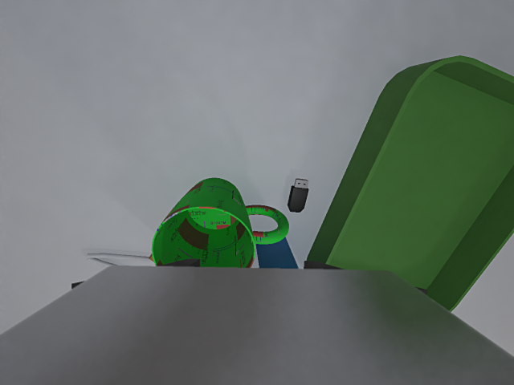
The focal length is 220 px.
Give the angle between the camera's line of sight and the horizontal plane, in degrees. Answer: 69°.
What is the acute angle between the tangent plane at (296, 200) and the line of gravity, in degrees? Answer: 90°.
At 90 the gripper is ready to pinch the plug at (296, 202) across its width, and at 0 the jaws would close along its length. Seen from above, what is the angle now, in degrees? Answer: 83°.
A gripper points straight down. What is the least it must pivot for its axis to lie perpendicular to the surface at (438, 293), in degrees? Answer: 90°.
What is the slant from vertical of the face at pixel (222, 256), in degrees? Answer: 4°.
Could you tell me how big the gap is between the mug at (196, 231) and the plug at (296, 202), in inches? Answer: 1.1 inches.
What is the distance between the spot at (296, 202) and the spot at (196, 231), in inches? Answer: 4.4 inches.
